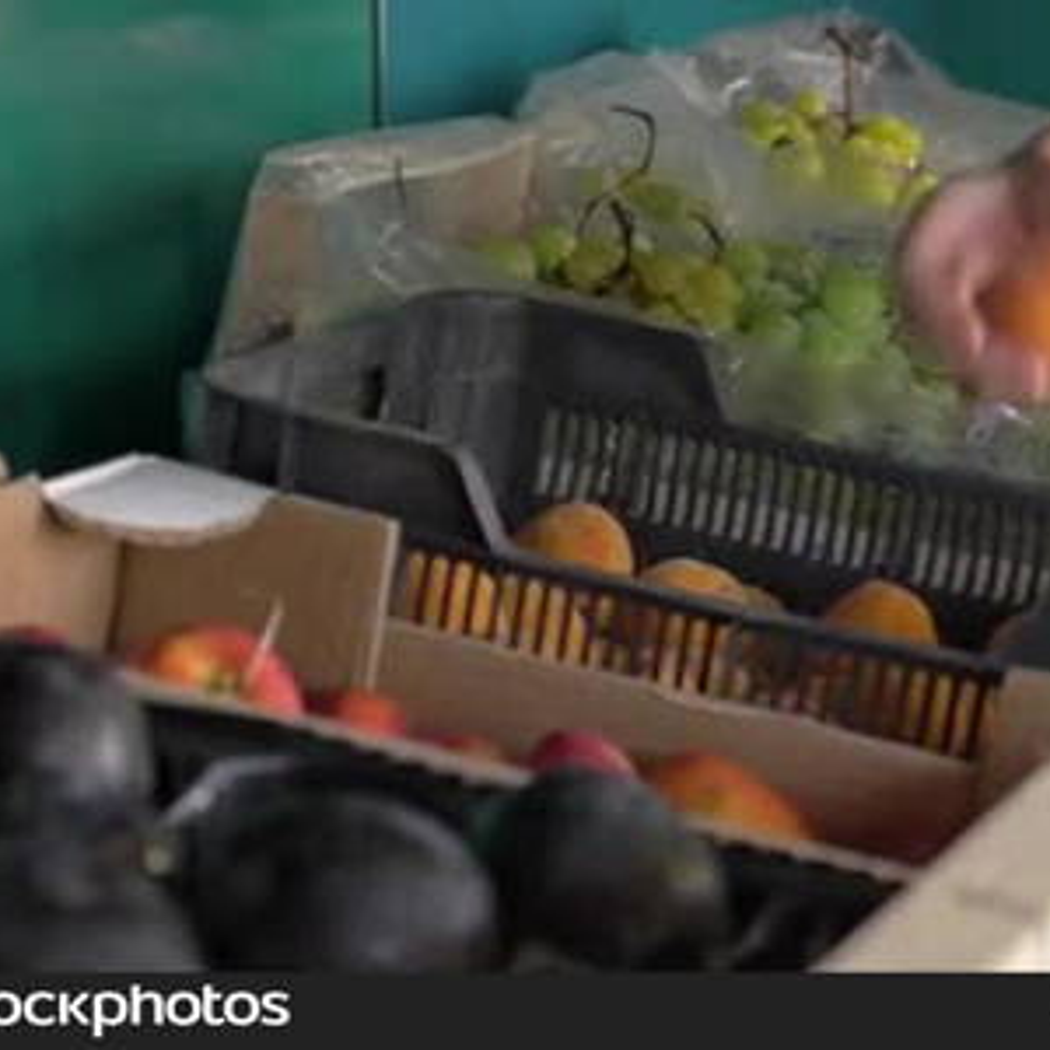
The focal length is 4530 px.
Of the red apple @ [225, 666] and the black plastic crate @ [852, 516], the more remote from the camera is the black plastic crate.
